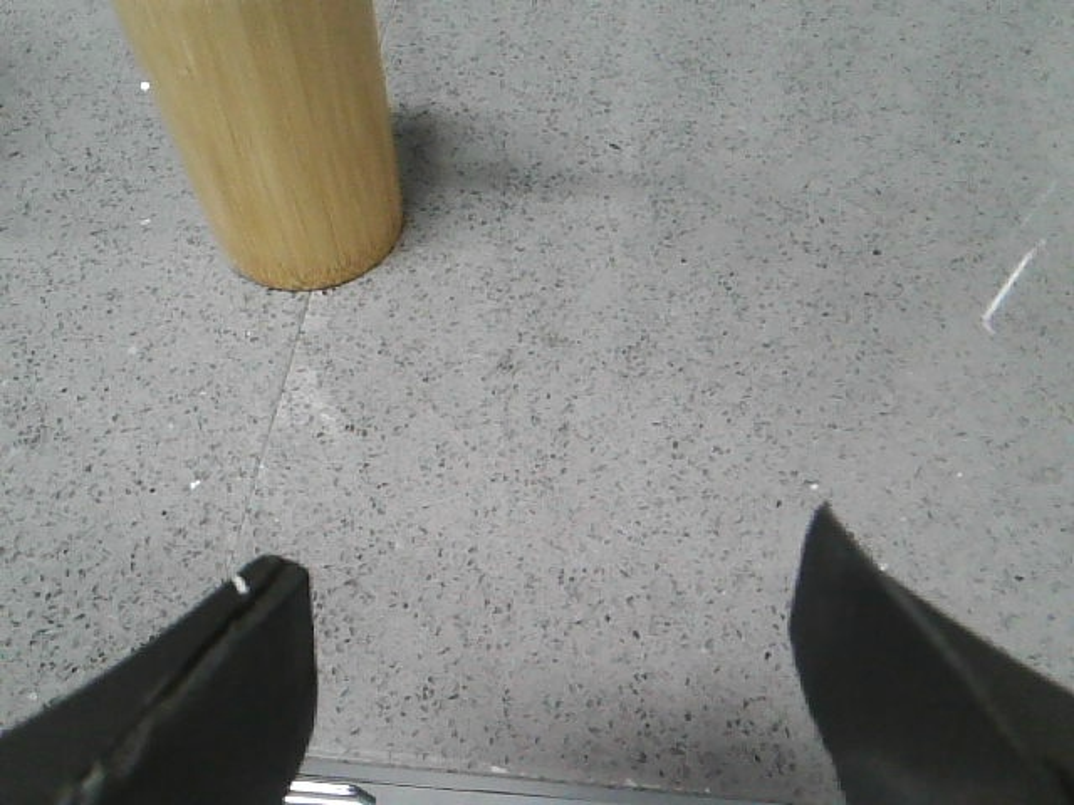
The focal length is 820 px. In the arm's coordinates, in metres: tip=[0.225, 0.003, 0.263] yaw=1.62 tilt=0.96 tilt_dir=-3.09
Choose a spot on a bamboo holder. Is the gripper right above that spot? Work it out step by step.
Bamboo holder: at (271, 93)
Where the gripper would land: (558, 788)
Gap right in the image: about -0.085 m
Gap up in the image: about 0.185 m
Image right, in the arm's axes = (cos(yaw), sin(yaw)) = (cos(1.62), sin(1.62)) = (-0.049, 0.999)
Image up, in the arm's axes = (-sin(yaw), cos(yaw)) = (-0.999, -0.049)
Move = gap right * image right + gap up * image up = -0.085 * (-0.049, 0.999) + 0.185 * (-0.999, -0.049) = (-0.181, -0.094) m
Goal = tip + move = (0.225, 0.003) + (-0.181, -0.094) = (0.044, -0.091) m
Length of the move = sqrt((-0.181)^2 + (-0.094)^2) = 0.204 m
Lined up (within 0.02 m)? 0.204 >= 0.02, so no
